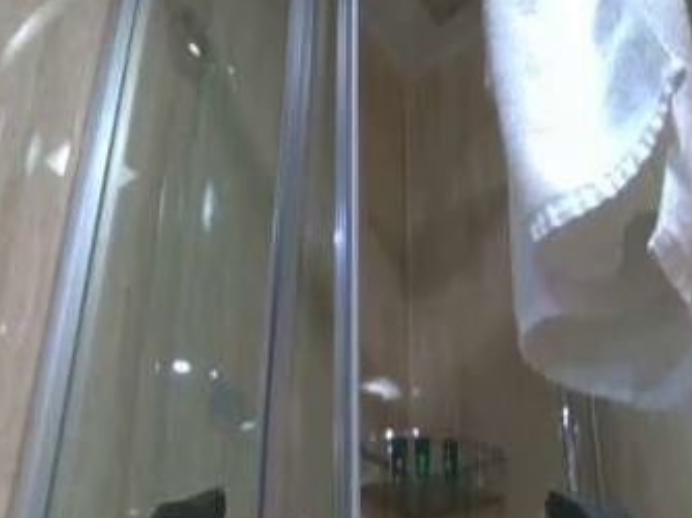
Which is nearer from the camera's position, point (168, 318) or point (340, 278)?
point (340, 278)

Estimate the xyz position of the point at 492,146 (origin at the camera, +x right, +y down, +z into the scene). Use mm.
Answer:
(342, -199, 1586)

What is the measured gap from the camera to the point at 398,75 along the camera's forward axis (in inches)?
68.88

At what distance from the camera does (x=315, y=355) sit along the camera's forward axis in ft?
1.937

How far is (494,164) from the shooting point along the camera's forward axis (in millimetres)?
1562

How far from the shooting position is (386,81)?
5.669ft

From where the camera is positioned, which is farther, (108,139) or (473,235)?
(473,235)

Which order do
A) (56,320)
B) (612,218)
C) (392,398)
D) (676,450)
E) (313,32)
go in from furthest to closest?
(392,398)
(676,450)
(56,320)
(313,32)
(612,218)

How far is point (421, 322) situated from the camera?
1.564m

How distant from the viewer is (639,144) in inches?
17.42

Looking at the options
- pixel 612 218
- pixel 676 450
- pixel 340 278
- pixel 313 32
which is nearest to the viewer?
pixel 612 218

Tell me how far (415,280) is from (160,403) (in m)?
0.960

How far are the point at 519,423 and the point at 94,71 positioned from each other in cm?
91.5

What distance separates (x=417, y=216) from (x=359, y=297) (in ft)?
3.488

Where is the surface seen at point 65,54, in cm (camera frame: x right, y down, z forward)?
(-40.6, -22.1, 98.2)

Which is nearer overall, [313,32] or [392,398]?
[313,32]

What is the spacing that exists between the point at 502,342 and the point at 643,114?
3.223ft

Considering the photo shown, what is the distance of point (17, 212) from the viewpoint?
87.0 cm

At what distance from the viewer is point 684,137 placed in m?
0.430

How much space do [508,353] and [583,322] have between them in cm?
93.4

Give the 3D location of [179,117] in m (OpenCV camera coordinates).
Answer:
(-0.249, -0.159, 1.012)

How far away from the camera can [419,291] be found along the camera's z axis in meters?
1.598
